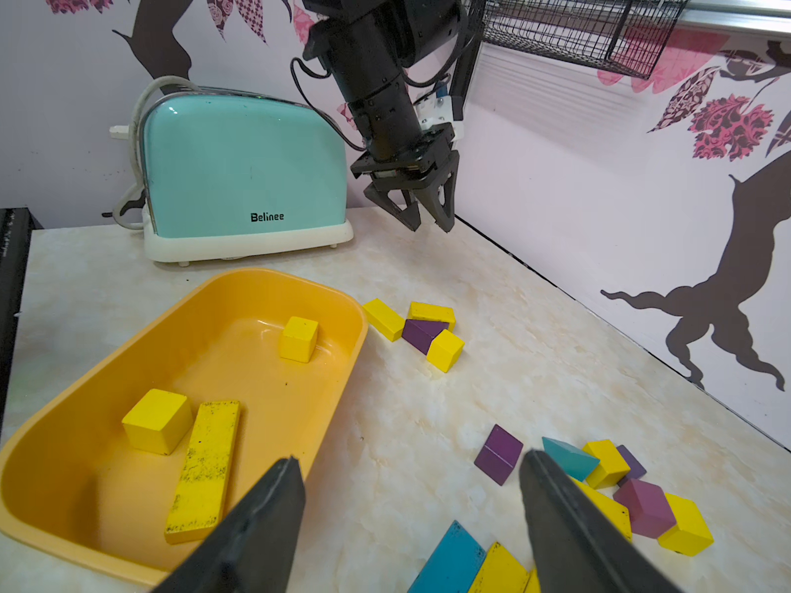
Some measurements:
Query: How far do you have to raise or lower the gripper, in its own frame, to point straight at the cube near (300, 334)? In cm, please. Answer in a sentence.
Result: You'd move 10.6 centimetres down.
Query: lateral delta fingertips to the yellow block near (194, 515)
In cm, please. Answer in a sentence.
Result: It comes to 14.2 centimetres left.
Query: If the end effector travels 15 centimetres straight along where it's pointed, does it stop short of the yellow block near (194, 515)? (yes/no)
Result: no
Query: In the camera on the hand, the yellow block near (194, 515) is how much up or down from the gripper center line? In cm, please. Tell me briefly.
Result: Should be 13.3 centimetres down.
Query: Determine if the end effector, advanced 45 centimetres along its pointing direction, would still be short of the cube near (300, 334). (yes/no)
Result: no
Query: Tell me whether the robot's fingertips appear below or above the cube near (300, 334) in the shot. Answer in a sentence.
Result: In the shot, the robot's fingertips are below the cube near (300, 334).
